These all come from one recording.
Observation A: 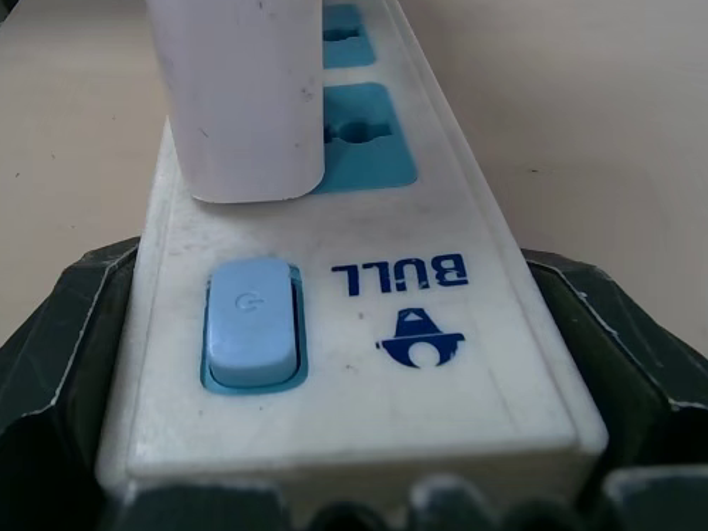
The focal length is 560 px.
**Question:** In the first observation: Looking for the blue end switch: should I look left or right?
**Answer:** Left.

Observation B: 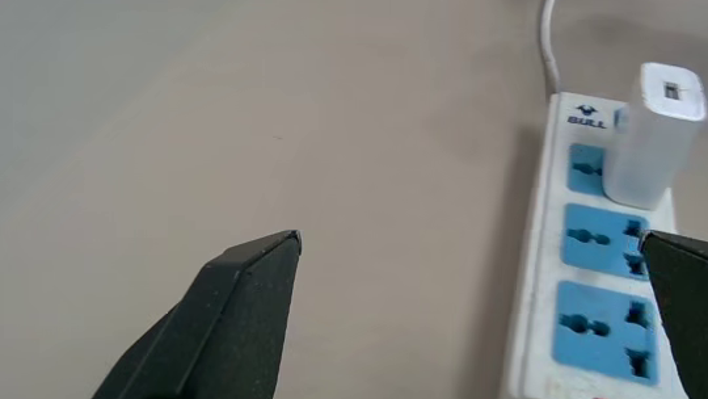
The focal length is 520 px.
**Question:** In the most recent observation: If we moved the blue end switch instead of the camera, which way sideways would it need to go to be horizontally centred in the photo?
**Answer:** Left.

